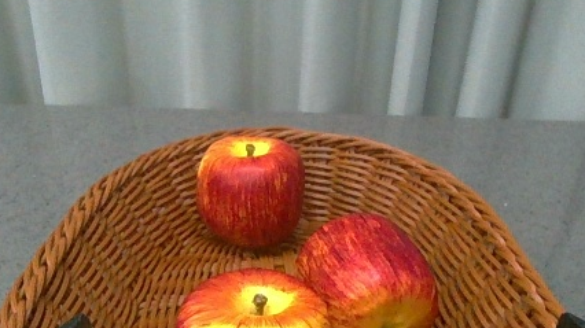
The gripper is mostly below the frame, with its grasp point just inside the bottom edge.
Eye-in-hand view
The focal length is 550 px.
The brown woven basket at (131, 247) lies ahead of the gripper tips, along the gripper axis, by 0.20m.
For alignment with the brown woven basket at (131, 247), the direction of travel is left.
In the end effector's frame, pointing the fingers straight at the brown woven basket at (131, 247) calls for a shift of 0.09m left and 0.12m down.
